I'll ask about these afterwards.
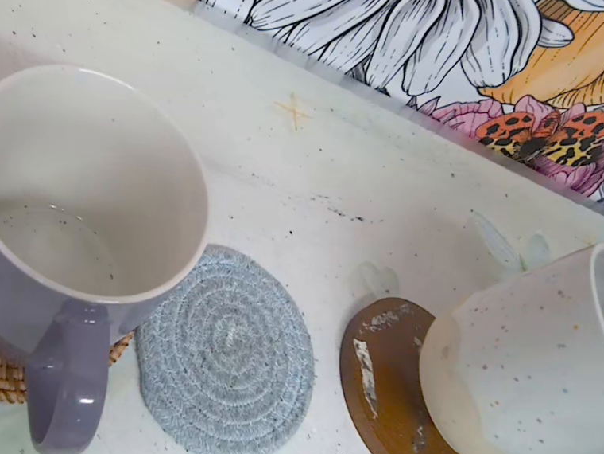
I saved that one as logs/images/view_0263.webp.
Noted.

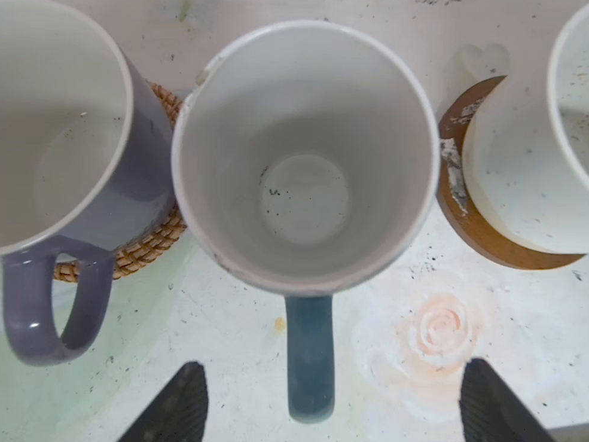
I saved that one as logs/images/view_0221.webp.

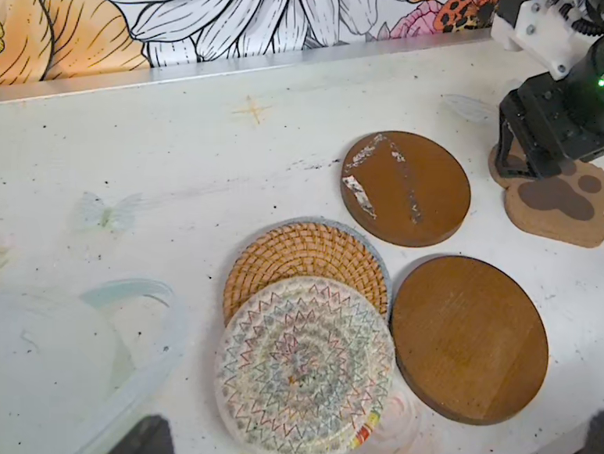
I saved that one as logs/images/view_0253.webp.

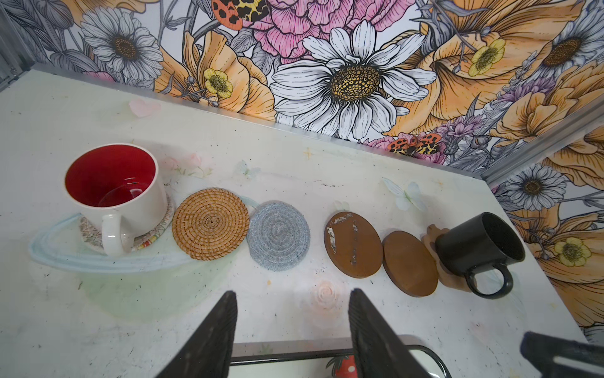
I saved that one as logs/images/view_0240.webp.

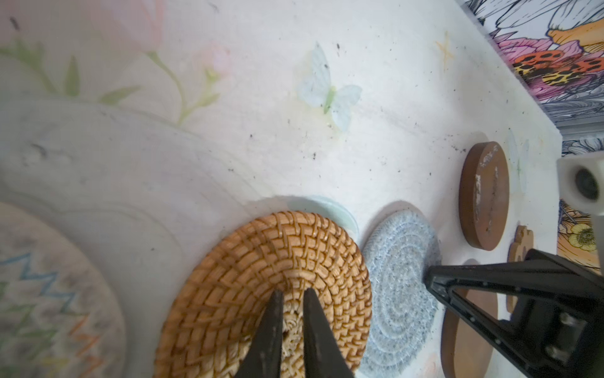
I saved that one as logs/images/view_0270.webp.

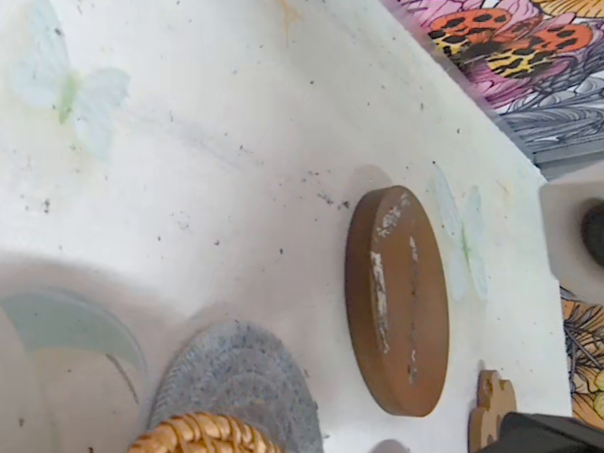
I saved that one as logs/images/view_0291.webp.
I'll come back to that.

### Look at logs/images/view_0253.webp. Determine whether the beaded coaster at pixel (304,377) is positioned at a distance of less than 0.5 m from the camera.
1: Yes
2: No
1: Yes

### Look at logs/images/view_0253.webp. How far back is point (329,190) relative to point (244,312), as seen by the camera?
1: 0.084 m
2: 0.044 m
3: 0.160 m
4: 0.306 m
1: 0.084 m

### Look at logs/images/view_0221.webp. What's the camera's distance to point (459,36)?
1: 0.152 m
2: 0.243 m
2: 0.243 m

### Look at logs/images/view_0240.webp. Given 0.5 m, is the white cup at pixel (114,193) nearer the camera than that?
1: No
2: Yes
2: Yes

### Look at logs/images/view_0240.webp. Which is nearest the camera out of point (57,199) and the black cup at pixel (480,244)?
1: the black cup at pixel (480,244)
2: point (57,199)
2: point (57,199)

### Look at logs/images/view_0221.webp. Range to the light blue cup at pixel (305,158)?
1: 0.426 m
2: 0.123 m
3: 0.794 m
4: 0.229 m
4: 0.229 m

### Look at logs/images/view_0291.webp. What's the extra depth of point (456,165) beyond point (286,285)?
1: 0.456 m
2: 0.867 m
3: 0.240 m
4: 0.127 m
3: 0.240 m

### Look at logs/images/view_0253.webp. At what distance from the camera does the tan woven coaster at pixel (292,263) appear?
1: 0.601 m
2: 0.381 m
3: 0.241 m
2: 0.381 m

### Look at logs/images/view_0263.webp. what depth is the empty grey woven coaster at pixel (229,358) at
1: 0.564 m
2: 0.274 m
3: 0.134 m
2: 0.274 m

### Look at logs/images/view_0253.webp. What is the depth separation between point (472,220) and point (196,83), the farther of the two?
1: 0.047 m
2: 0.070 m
2: 0.070 m

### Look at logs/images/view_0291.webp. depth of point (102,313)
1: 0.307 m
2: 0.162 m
2: 0.162 m

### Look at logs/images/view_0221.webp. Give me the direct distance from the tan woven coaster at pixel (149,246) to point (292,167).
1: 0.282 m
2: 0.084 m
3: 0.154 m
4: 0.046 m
2: 0.084 m

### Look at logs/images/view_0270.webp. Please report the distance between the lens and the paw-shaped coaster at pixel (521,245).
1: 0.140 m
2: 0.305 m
2: 0.305 m

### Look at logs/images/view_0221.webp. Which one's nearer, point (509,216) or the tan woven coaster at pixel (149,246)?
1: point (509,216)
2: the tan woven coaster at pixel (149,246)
1: point (509,216)

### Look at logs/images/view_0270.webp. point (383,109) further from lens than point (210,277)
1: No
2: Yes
2: Yes

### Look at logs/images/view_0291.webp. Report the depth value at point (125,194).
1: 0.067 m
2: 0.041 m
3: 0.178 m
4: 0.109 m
3: 0.178 m

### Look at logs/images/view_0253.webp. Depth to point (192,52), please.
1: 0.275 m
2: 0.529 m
2: 0.529 m

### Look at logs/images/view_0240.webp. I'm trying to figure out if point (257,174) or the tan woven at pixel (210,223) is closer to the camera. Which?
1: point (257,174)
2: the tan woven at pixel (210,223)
2: the tan woven at pixel (210,223)

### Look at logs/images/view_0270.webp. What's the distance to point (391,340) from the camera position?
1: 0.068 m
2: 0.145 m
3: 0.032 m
2: 0.145 m

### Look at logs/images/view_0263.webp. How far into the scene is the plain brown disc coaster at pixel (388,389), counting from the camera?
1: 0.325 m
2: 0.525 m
1: 0.325 m

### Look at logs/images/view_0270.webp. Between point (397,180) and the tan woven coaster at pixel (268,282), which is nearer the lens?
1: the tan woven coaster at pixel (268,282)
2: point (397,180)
1: the tan woven coaster at pixel (268,282)

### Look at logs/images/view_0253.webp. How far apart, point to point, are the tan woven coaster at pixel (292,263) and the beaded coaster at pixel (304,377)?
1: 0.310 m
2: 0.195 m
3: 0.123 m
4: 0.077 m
4: 0.077 m

